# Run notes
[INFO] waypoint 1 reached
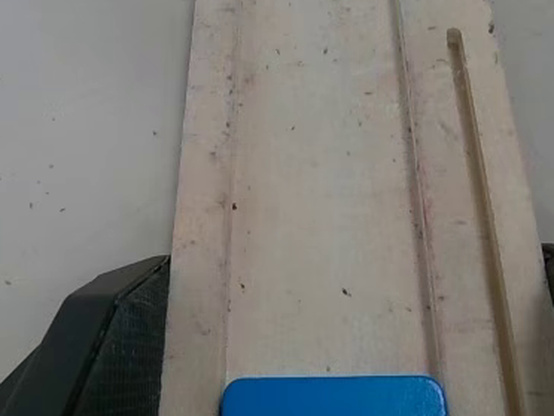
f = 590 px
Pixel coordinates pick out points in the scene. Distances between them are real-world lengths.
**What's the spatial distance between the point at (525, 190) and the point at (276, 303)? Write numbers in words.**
Two inches.

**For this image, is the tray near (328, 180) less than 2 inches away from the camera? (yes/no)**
No.

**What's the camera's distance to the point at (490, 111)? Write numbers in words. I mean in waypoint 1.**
Four inches.

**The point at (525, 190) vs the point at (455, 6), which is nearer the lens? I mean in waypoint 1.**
The point at (525, 190).

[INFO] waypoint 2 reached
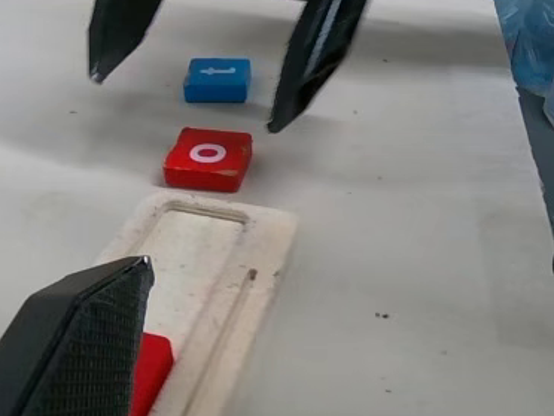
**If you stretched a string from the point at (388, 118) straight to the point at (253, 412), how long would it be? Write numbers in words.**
Seven inches.

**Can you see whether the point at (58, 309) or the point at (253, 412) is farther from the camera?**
The point at (253, 412).

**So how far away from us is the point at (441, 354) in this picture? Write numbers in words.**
Seven inches.

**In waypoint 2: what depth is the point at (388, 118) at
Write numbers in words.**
Eleven inches.

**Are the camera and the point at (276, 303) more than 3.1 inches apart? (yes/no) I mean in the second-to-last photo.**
Yes.

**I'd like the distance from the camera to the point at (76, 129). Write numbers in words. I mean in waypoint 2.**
Eleven inches.

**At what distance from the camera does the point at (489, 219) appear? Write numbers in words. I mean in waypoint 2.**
Nine inches.

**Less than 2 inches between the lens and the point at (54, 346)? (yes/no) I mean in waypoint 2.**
No.

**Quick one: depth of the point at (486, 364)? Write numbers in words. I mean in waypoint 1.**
Four inches.

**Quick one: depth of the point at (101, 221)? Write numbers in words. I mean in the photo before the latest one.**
Four inches.

